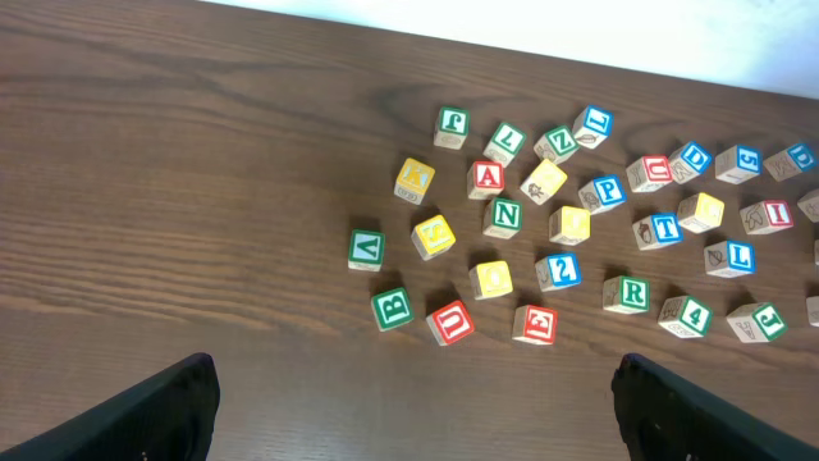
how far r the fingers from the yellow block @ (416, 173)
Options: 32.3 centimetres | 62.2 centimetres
32.3 centimetres
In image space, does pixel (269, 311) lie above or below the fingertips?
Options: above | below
above
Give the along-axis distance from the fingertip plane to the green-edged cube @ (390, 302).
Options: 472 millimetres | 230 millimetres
230 millimetres
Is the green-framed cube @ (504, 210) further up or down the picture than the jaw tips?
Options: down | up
up
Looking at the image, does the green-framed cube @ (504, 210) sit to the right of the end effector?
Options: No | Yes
Yes
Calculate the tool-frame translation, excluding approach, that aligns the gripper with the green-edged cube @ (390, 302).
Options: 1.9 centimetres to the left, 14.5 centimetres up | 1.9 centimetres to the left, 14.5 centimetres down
1.9 centimetres to the left, 14.5 centimetres down
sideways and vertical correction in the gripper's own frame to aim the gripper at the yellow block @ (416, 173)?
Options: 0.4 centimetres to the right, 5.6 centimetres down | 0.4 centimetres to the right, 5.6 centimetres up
0.4 centimetres to the right, 5.6 centimetres down
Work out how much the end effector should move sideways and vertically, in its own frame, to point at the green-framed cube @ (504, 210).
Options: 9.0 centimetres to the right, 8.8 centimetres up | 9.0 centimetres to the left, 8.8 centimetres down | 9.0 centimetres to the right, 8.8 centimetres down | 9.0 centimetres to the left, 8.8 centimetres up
9.0 centimetres to the right, 8.8 centimetres down
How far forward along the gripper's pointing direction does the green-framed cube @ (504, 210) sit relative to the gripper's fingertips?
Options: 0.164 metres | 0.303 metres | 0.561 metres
0.303 metres
